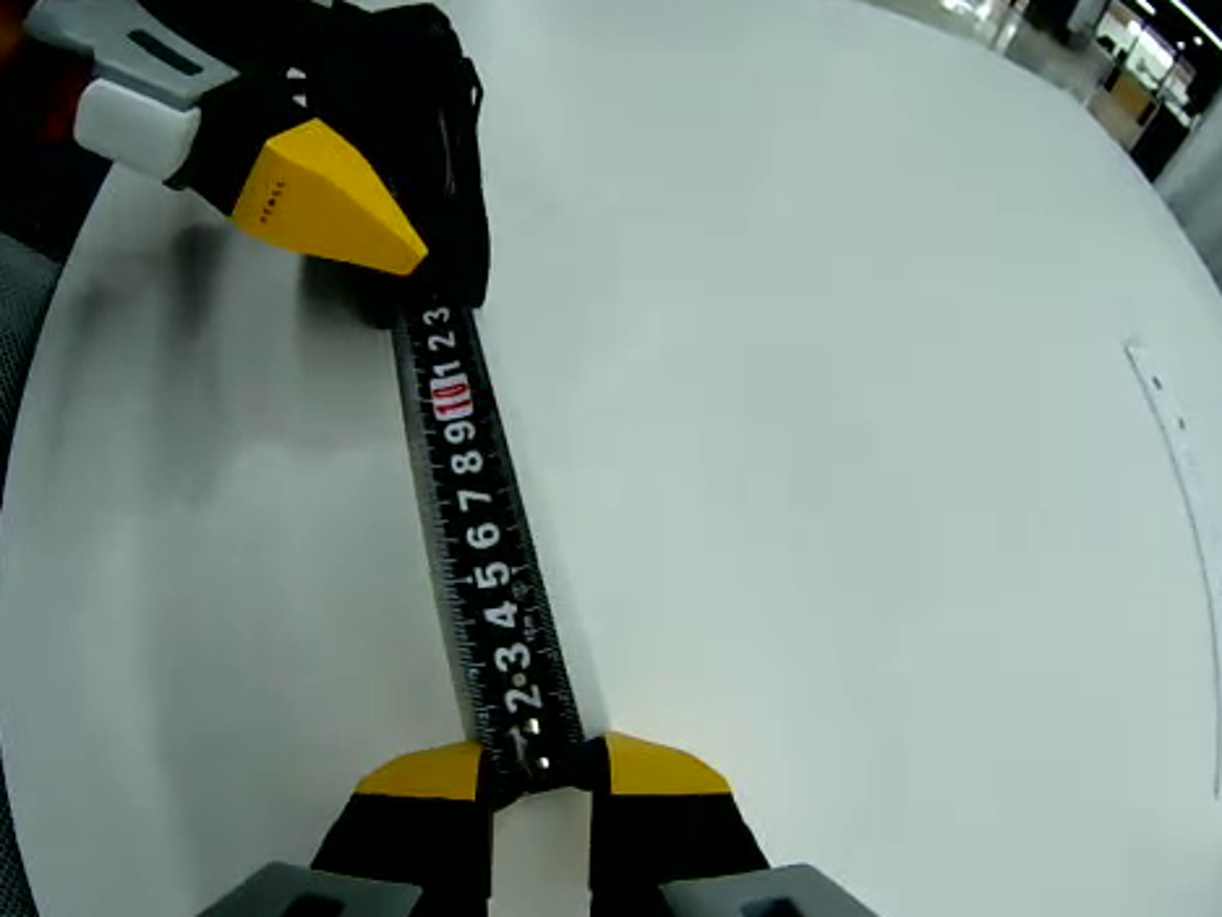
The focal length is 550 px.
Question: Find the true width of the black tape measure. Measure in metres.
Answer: around 0.023 m

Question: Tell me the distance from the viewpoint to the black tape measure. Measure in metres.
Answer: around 0.118 m

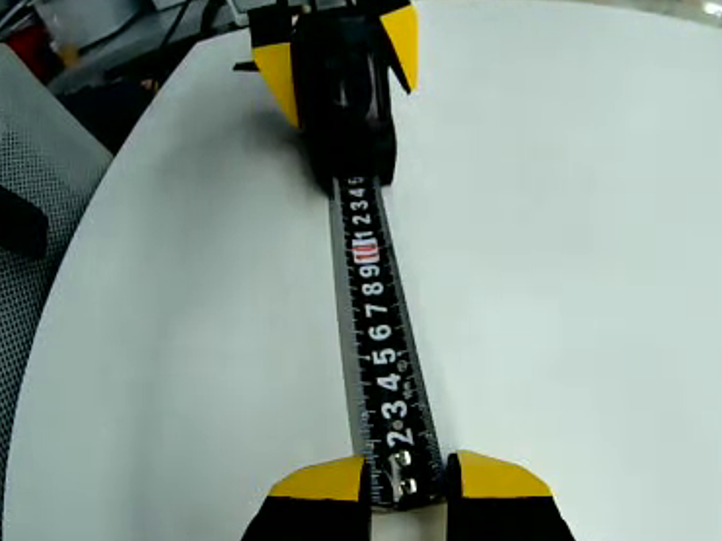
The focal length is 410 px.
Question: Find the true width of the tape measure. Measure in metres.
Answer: around 0.026 m

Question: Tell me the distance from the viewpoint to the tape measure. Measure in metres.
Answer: around 0.131 m

